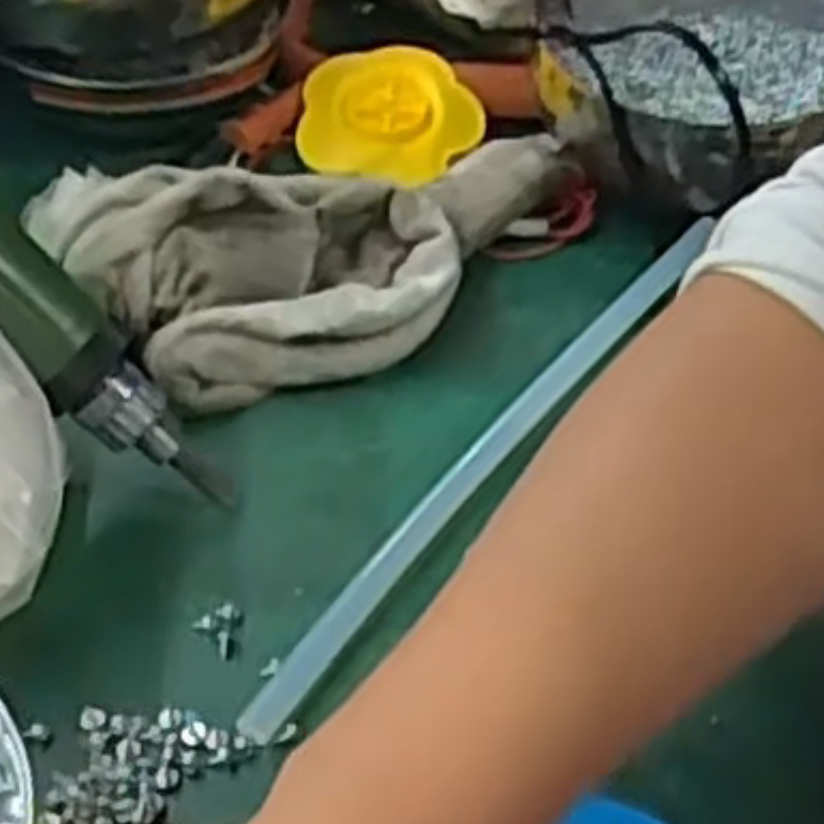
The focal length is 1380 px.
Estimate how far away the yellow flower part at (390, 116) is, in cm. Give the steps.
Endpoints: (298, 120), (487, 120)
True size ≈ 8.2 cm
Apparent size = 487 − 298 = 189 px
Depth = focal length × true size ÷ apparent size = 1380 × 8.2 ÷ 189 = 59.9 cm
